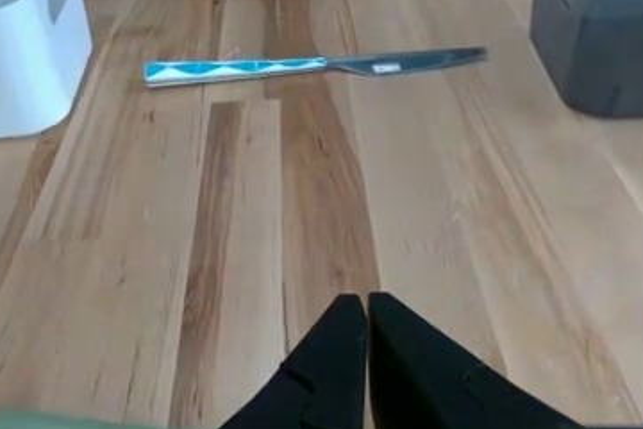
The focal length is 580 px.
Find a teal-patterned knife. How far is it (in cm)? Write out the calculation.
Location: (165, 74)
Edge pixels: (145, 74), (478, 59)
Size in pixels = √((478 − 145)² + (74 − 59)²) = 333 px
Physical size ≈ 22.6 cm
Depth = focal length × physical size / size in pixels = 580 × 22.6 / 333 = 39.4 cm
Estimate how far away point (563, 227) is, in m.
0.28
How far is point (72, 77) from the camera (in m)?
0.37
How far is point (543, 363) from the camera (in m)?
0.23
